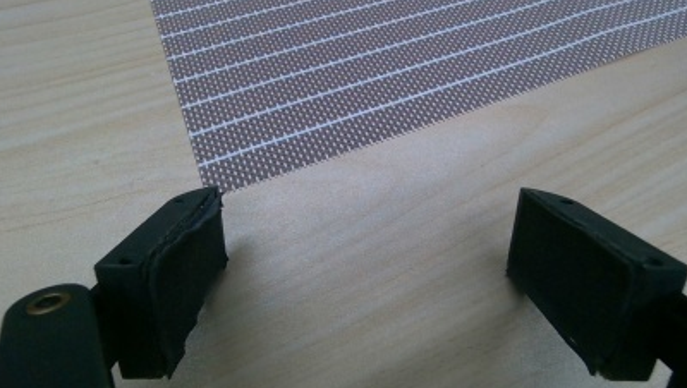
> Estimate depth: the spot at pixel (224, 133). In cm, please. Number only.
12.1
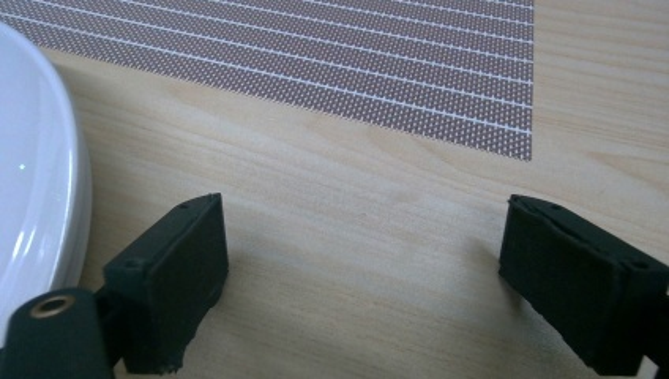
> Estimate depth: the spot at pixel (240, 35). In cm, please. Number only.
15.1
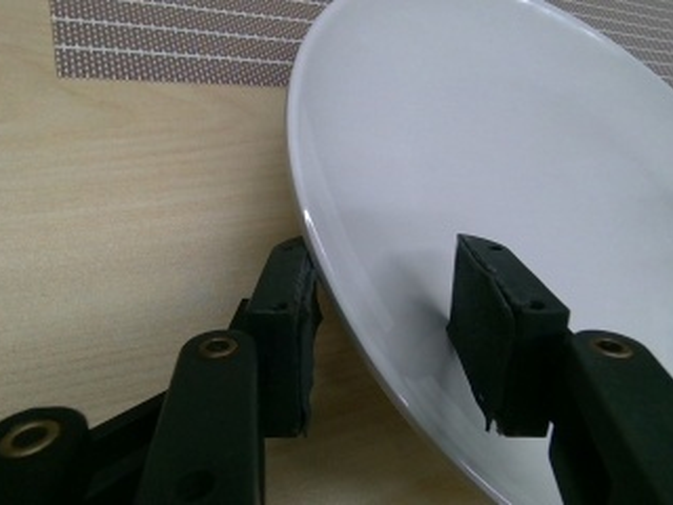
> Estimate depth: the spot at pixel (495, 445). In cm, please. Number only.
8.6
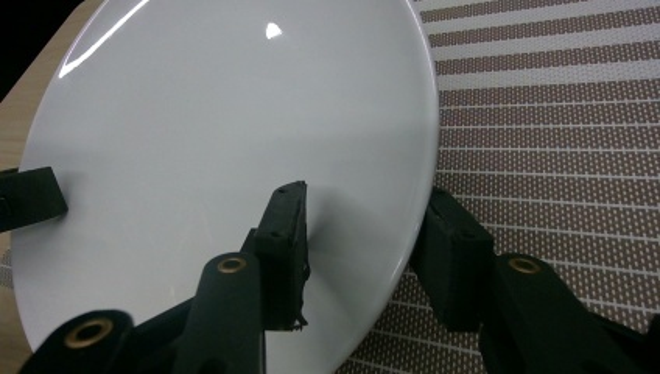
> Estimate depth: the spot at pixel (16, 122). In cm, please. Number only.
34.1
